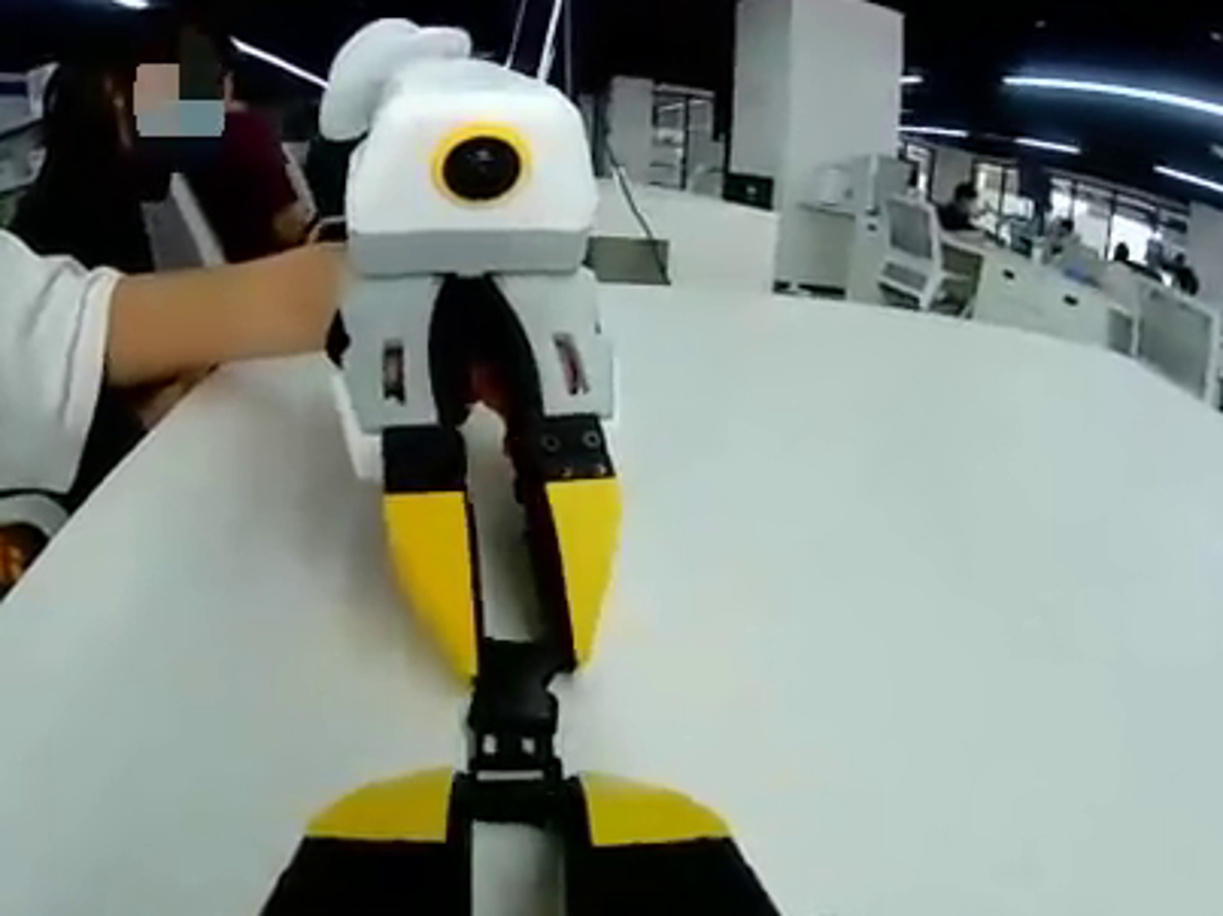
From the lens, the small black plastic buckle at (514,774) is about 13 cm away.
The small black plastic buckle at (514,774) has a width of 2 cm.
